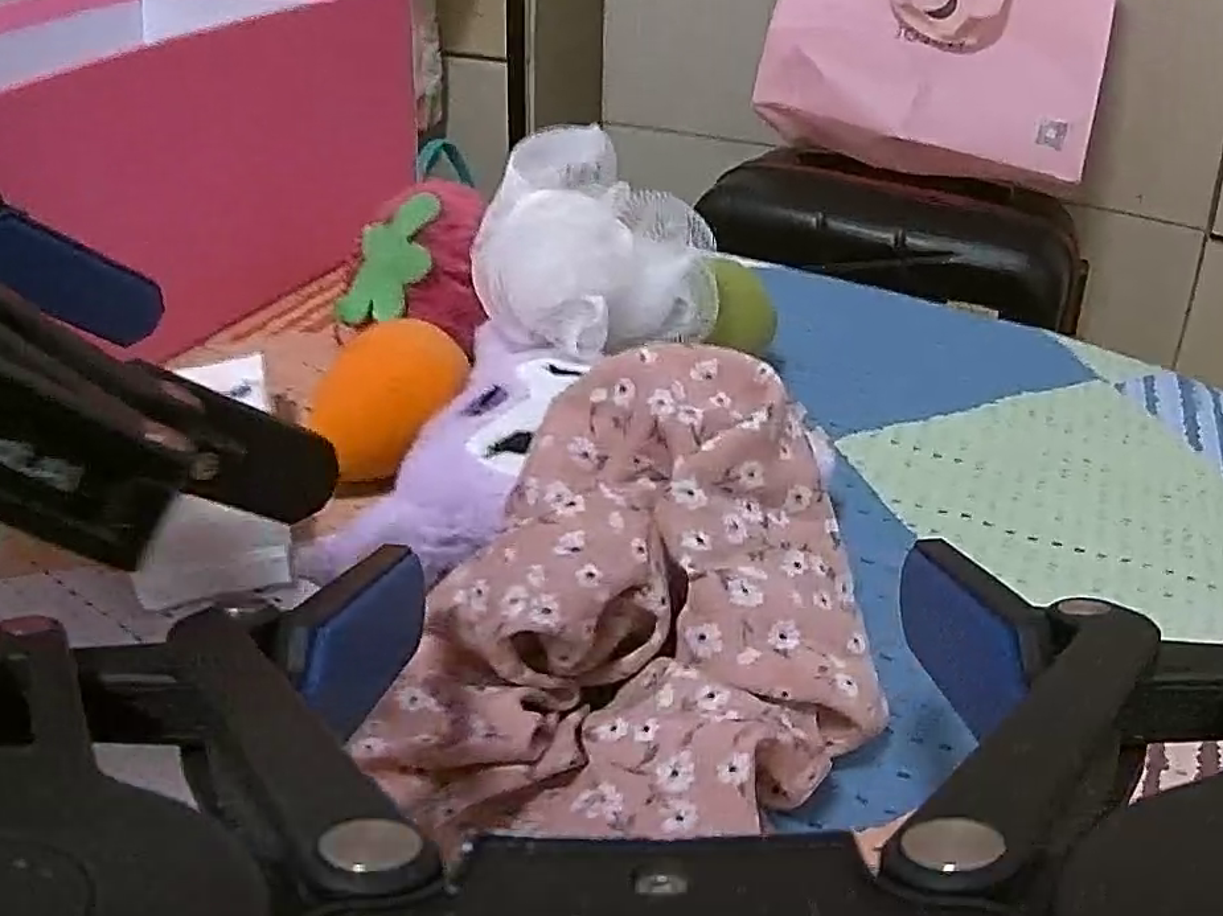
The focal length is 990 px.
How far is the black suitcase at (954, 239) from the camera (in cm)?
91.2
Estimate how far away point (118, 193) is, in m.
0.276
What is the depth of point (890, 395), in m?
0.316
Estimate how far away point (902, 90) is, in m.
0.845
